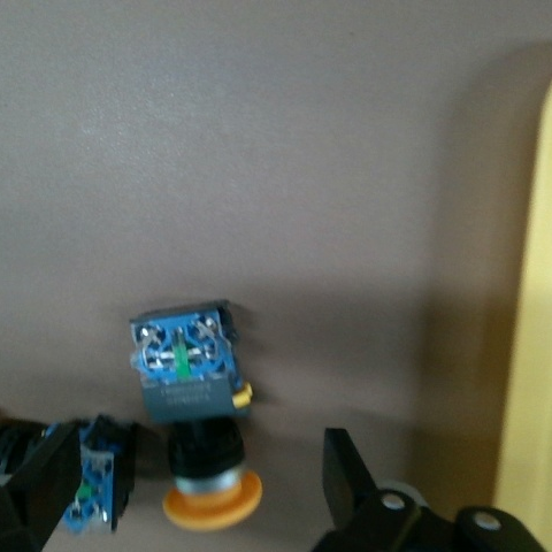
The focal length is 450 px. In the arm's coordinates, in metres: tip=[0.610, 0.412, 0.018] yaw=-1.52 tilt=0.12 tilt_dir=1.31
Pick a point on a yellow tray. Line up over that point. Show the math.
Yellow tray: at (535, 480)
Going straight down, the gripper lands at: (206, 437)
Gap right in the picture ≈ 0.114 m
Gap up in the picture ≈ -0.011 m
Picture right, in the arm's axes = (cos(yaw), sin(yaw)) = (cos(-1.52), sin(-1.52)) = (0.051, -0.999)
Picture up, in the arm's axes = (-sin(yaw), cos(yaw)) = (0.999, 0.051)
Move = gap right × picture right + gap up × picture up = 0.114 × (0.051, -0.999) + (-0.011) × (0.999, 0.051) = (-0.005, -0.114) m
Target = tip + move = (0.610, 0.412) + (-0.005, -0.114) = (0.605, 0.298) m
Length of the move = √((-0.005)² + (-0.114)²) = 0.114 m
Lined up already (within 0.02 m)? 0.114 ≥ 0.02, so no
